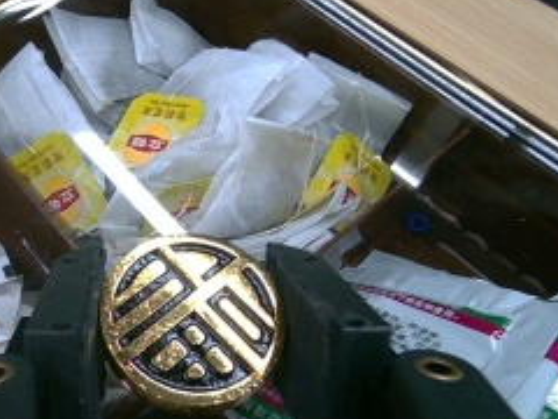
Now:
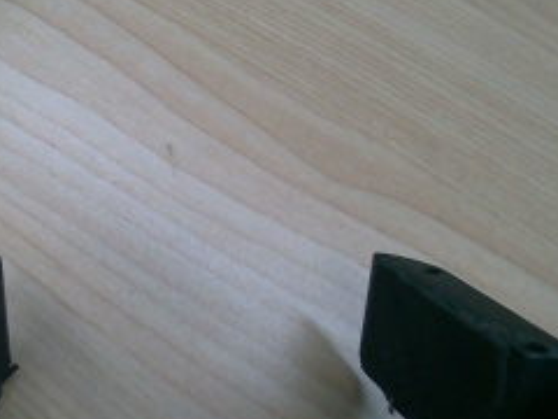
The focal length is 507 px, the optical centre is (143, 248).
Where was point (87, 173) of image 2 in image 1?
out of view
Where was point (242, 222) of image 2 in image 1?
out of view
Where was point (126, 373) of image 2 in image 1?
out of view
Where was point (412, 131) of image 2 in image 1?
out of view
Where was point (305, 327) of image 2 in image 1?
out of view
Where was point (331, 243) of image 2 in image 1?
out of view
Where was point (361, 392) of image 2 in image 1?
out of view
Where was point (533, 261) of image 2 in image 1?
out of view
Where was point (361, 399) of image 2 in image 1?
out of view
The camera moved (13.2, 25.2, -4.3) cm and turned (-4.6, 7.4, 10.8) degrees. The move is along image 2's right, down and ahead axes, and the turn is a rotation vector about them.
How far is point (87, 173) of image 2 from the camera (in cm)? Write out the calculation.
Match in image 1: out of view, so can't triangulate
Depth ≈ 12.6 cm
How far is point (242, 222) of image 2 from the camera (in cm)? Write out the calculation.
Match in image 1: out of view, so can't triangulate
Depth ≈ 12.2 cm
